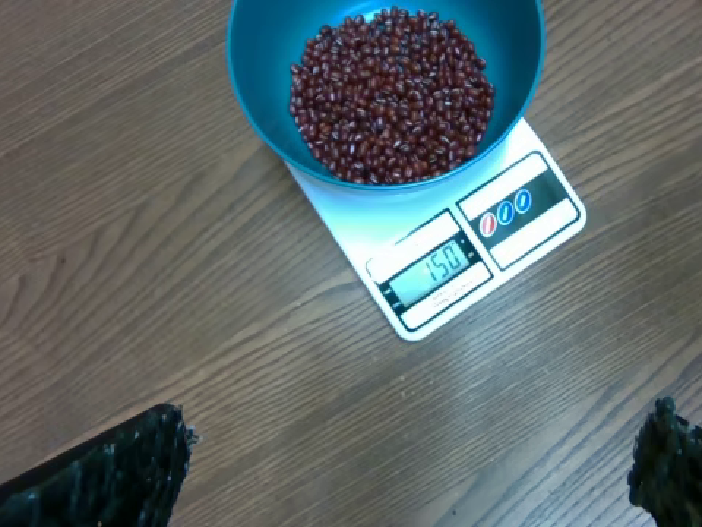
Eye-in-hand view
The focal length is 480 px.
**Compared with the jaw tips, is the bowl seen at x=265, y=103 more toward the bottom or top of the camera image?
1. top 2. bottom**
1

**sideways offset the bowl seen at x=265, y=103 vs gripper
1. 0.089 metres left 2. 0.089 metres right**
1

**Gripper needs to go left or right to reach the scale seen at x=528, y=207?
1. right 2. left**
1

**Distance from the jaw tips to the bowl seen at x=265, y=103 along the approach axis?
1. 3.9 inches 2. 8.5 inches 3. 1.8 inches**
2

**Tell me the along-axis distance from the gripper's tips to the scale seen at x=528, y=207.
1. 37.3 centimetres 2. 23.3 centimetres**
2

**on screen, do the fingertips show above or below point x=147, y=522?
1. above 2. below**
1

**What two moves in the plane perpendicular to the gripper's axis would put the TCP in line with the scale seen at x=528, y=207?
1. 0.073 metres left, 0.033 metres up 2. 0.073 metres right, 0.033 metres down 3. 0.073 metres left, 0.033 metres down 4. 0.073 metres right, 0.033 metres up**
2

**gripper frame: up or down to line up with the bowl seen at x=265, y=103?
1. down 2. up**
2

